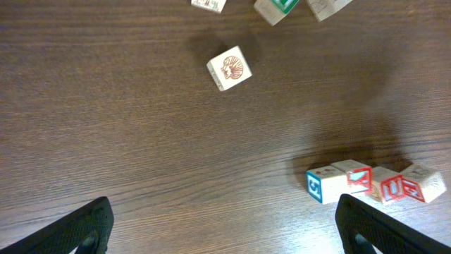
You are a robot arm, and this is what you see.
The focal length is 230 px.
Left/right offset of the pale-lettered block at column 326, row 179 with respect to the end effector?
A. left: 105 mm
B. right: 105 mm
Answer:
B.
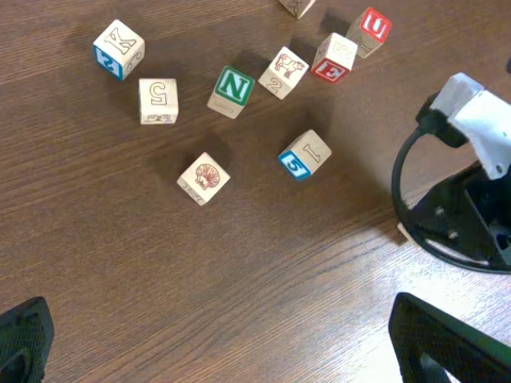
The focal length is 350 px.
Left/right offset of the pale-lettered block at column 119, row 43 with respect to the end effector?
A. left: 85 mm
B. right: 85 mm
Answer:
A.
